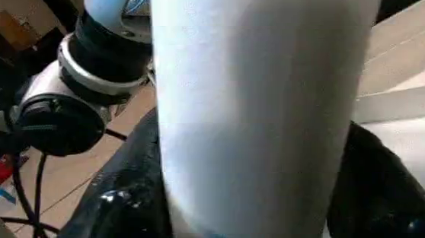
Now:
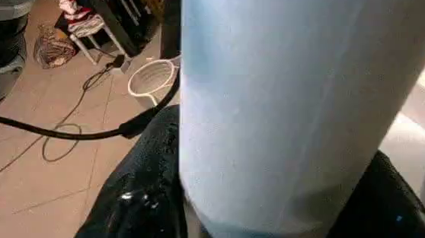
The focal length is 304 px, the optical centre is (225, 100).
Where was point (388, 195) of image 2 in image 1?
on the gripper
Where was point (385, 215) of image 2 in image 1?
on the gripper
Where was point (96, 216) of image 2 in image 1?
on the gripper
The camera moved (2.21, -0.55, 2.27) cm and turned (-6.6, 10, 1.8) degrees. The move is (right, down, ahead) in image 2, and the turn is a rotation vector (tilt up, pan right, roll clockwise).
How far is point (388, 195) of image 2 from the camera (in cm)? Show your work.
Same point in image 1: it moves with the camera, so can't triangulate
Depth: about 6.6 cm
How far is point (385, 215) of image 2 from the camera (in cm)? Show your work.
Same point in image 1: it moves with the camera, so can't triangulate
Depth: about 6.5 cm
